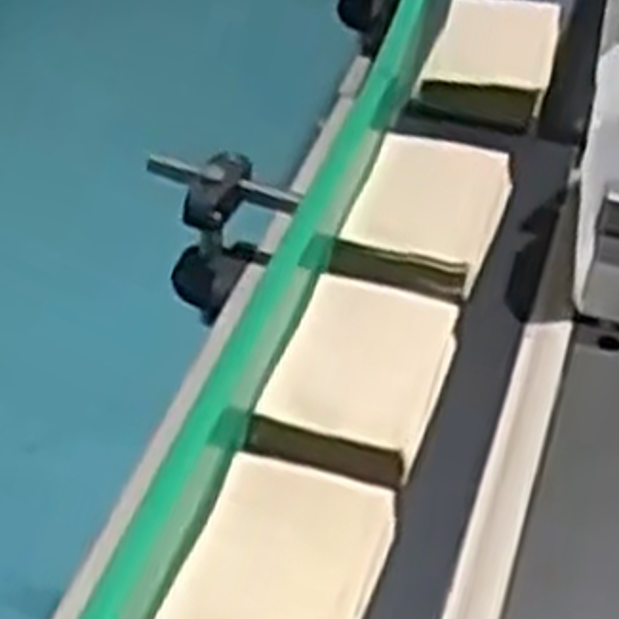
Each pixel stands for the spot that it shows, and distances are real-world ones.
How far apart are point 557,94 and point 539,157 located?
0.057 meters

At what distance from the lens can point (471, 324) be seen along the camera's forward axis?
2.454ft

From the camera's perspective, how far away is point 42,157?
6.941ft

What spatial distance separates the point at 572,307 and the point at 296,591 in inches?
9.98

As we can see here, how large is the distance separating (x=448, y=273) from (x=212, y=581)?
9.09 inches

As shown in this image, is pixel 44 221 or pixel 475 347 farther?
pixel 44 221

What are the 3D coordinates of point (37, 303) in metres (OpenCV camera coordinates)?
(-0.381, -0.008, 2.126)

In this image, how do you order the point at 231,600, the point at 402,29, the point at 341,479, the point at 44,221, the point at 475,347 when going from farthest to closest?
the point at 44,221, the point at 402,29, the point at 475,347, the point at 341,479, the point at 231,600

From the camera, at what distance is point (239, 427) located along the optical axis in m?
0.663

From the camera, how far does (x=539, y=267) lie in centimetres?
78.5

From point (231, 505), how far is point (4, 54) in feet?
5.442

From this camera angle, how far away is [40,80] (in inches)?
86.09

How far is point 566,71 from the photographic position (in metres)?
0.888

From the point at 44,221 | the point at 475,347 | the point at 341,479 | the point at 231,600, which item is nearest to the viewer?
the point at 231,600

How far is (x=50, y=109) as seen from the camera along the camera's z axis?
216.4 cm

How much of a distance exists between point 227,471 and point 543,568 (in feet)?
0.522

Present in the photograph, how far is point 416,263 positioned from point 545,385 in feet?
0.281

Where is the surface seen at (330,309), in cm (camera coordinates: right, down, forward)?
(0.9, 0.0, 70.2)

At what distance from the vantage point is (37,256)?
2141 mm

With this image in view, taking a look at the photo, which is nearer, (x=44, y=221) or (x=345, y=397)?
(x=345, y=397)

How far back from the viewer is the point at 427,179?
81.3 cm

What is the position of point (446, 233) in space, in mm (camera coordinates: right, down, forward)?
(69, -39, 769)

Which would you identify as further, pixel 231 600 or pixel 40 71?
pixel 40 71
